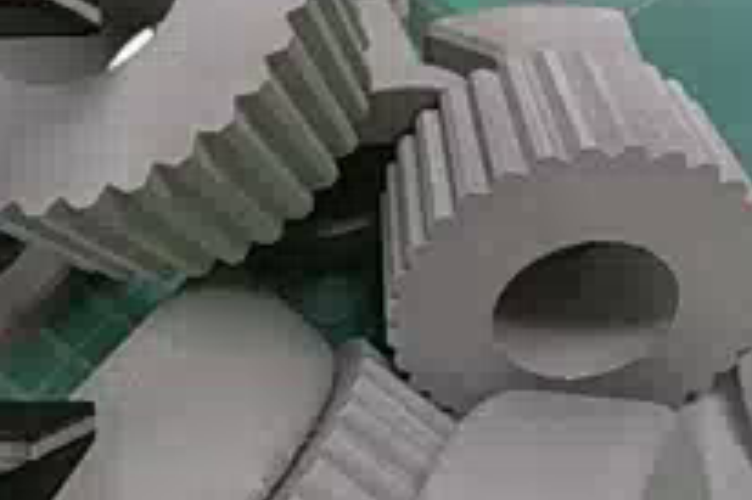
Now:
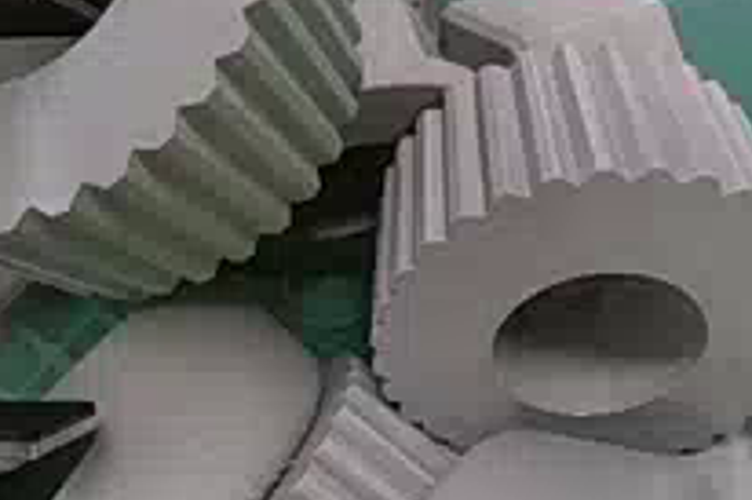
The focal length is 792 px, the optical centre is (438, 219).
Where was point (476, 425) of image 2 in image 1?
[476, 391]
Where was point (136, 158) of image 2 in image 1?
[199, 140]
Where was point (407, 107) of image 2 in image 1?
[406, 110]
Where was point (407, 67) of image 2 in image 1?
[405, 74]
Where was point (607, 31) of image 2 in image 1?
[579, 38]
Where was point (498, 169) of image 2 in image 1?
[496, 153]
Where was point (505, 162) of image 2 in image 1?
[502, 147]
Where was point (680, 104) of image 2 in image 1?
[648, 95]
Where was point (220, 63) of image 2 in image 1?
[270, 59]
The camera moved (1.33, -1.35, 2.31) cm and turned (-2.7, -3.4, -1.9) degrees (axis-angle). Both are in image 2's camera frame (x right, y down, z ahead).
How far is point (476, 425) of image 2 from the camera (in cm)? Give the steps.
Match in image 1: (476, 391)
Lens distortion: small
Without the rotation = (476, 391) rotated by (2.7, 3.4, 1.9) degrees = (518, 355)
Shift in y = 355 − 425 = -70 px
Pixels from centre = 355 − 219 = 136 px
Depth = (focal length × move down − pixels from centre × move ahead) / shift = (792 × (-1.35) − 136 × 2.31) / (-70) = (-1069.2 − 314.16) / (-70) = -1383.36 / (-70) = 19.8 cm
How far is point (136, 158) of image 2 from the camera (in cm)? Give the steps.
Match in image 1: (199, 140)
Lens distortion: small
Without the rotation = (199, 140) rotated by (2.7, 3.4, 1.9) degrees = (251, 97)
Shift in x = 251 − 136 = 115 px
Pixels from centre = 251 − 438 = -187 px
Depth = (focal length × move right − pixels from centre × move ahead) / shift = (792 × 1.33 − (-187) × 2.31) / 115 = (1053.36 − (-431.97)) / 115 = 1485.33 / 115 = 12.9 cm
